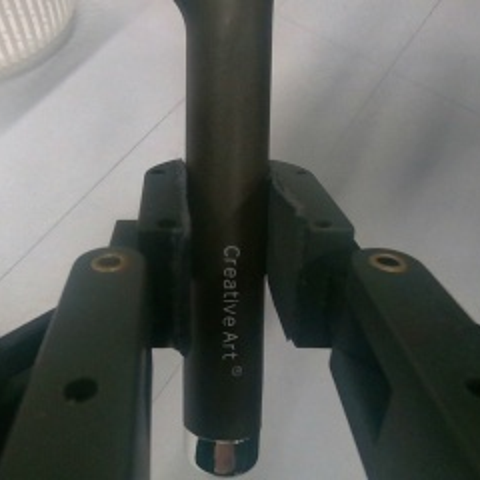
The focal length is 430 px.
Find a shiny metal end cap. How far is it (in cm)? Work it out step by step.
Pixel: (221, 457)
Edges: (189, 453), (257, 457)
Size in pixels = √((257 − 189)² + (457 − 453)²) = 68 px
Real size ≈ 1.6 cm
Distance = focal length × real size / size in pixels = 430 × 1.6 / 68 = 10.1 cm
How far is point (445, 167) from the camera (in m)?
0.252
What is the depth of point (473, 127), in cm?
26.9
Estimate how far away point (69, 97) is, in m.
0.261
